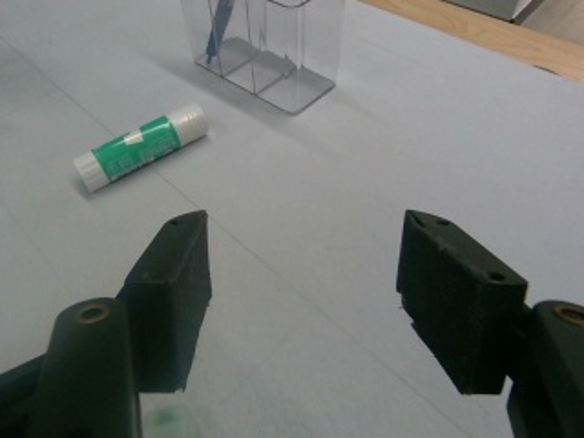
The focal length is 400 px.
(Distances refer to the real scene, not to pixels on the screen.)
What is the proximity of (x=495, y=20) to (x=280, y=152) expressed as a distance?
319 millimetres

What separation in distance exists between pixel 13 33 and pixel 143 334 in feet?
1.56

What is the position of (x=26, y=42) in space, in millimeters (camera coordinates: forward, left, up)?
(389, 273, 181)

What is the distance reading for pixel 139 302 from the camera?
7.0 cm

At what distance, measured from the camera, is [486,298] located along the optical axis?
0.235ft

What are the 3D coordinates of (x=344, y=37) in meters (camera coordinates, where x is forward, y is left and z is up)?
(0.384, -0.049, 0.175)

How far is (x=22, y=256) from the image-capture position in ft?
0.78

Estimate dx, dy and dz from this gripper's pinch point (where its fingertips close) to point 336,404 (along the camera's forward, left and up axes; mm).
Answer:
(75, -19, -81)

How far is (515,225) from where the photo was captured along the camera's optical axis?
0.25 metres

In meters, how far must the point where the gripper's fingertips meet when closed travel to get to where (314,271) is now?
0.12

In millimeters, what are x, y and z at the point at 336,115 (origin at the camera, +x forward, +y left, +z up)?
(314, -35, 81)

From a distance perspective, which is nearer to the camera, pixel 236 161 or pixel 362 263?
pixel 362 263

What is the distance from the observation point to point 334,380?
0.19 meters

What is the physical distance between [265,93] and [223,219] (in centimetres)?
12.3

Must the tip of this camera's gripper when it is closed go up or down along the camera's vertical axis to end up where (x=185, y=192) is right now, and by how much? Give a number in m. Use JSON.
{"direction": "up", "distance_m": 0.024}

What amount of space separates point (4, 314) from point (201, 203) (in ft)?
0.43

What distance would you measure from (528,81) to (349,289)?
25.3 centimetres

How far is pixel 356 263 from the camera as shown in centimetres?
23.4

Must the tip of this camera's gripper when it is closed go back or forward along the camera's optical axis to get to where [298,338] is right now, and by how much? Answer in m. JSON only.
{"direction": "forward", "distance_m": 0.094}

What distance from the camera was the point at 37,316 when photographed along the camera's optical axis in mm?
213

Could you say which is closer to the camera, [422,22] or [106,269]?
[106,269]

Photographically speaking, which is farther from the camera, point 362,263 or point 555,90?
point 555,90

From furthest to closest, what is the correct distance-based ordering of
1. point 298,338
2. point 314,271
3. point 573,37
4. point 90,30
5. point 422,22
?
point 573,37 > point 422,22 > point 90,30 > point 314,271 > point 298,338

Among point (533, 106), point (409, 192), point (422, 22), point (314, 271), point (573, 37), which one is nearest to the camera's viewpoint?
point (314, 271)

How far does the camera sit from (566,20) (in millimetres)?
1619

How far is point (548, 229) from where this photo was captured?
24.9 cm

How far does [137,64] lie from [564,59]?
40.4 cm
